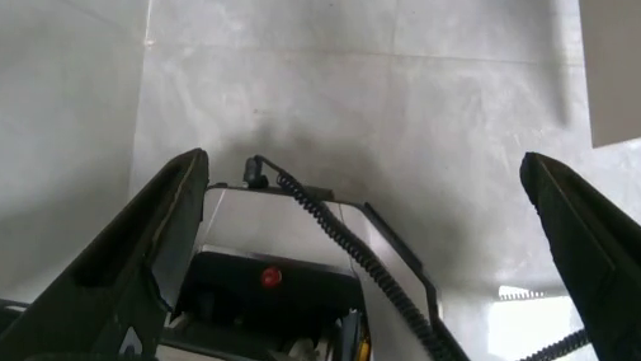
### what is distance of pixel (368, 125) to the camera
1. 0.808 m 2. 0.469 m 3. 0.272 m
1. 0.808 m

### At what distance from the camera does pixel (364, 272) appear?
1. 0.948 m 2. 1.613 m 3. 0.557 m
3. 0.557 m

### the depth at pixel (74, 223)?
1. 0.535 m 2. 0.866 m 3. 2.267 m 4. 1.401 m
2. 0.866 m

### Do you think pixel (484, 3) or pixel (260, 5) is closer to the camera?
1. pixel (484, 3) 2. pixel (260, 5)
1. pixel (484, 3)

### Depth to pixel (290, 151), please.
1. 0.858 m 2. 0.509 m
1. 0.858 m

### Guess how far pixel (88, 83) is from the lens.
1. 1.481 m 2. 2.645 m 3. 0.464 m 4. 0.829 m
4. 0.829 m

